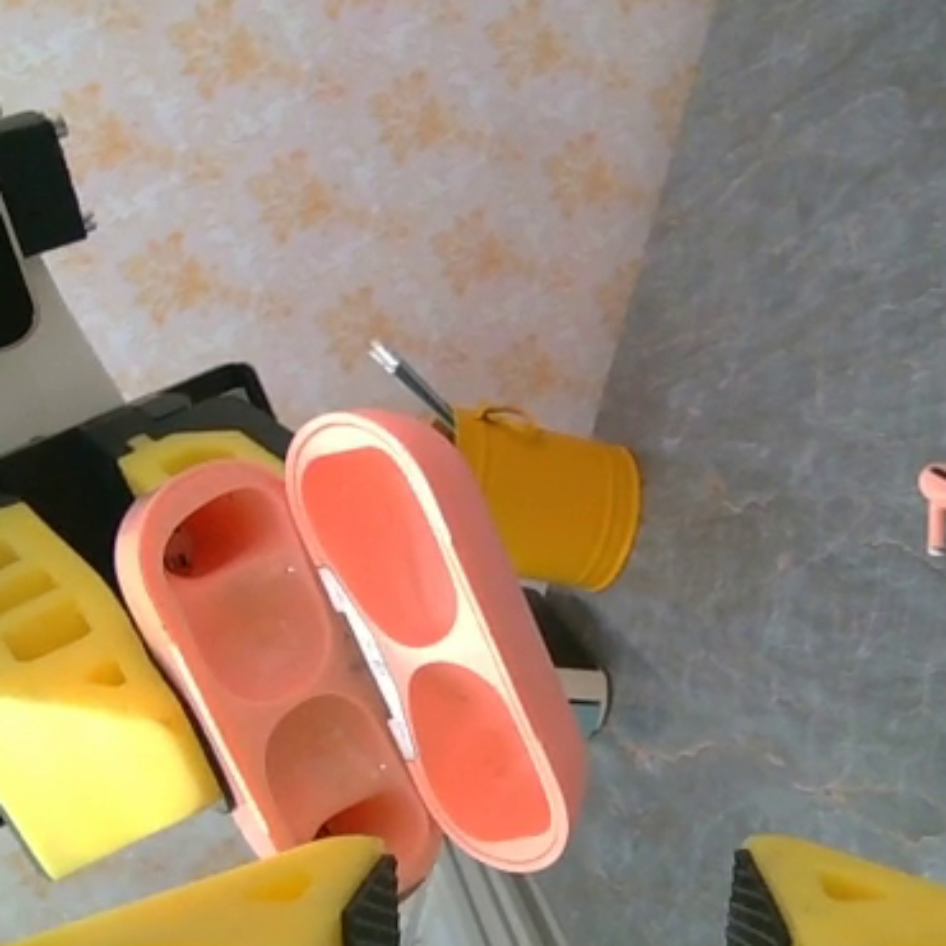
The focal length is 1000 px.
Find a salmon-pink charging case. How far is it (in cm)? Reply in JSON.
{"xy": [348, 643], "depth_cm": 12.9}
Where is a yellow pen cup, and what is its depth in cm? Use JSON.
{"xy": [546, 503], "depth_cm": 56.7}
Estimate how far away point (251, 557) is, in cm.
12.8
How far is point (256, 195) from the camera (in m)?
0.641
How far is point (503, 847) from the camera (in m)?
0.123
